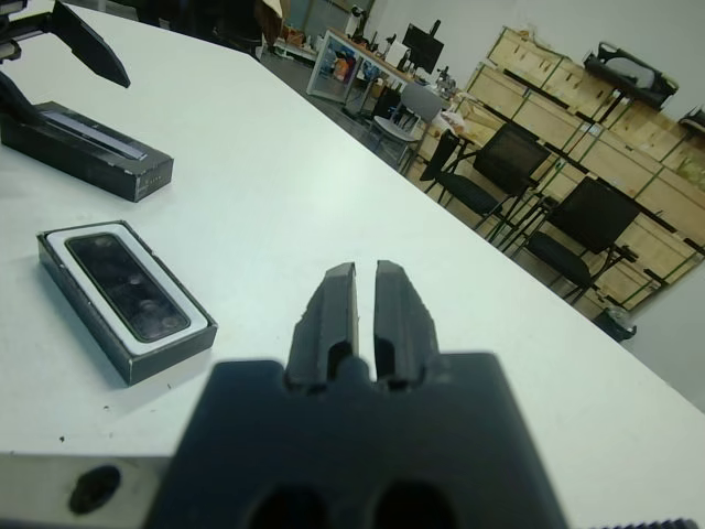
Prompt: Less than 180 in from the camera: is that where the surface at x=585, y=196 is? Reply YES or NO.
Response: YES

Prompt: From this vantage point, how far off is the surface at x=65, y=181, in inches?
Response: 10.0 in

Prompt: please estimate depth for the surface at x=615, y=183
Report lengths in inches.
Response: 88.8 in

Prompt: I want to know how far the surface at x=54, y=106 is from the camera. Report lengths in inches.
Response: 10.7 in

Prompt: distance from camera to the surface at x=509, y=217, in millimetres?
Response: 2546 mm

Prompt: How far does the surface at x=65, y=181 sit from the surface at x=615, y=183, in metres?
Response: 2.885 m

